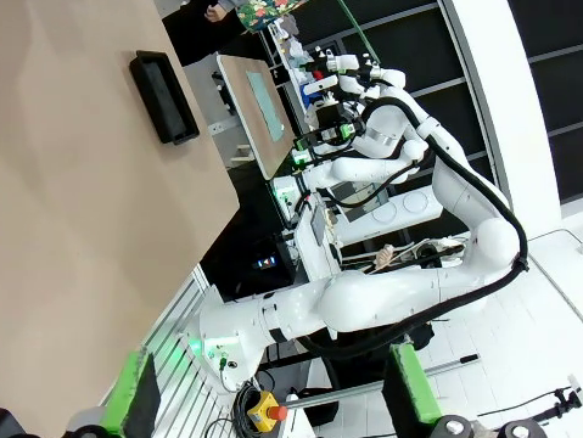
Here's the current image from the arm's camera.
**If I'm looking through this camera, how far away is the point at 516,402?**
I'd estimate 259.8 centimeters.

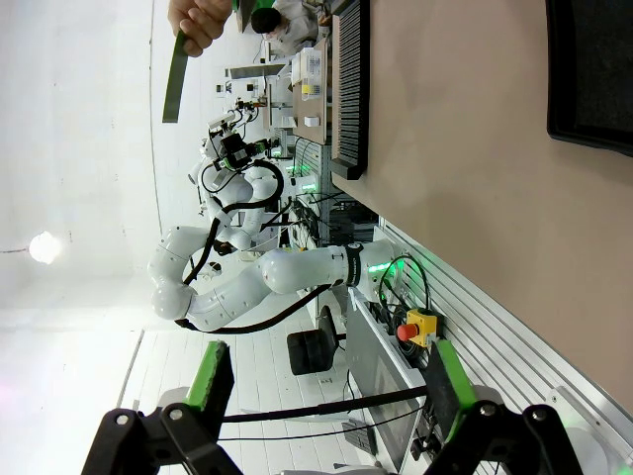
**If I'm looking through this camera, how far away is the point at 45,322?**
I'd estimate 373.6 centimeters.

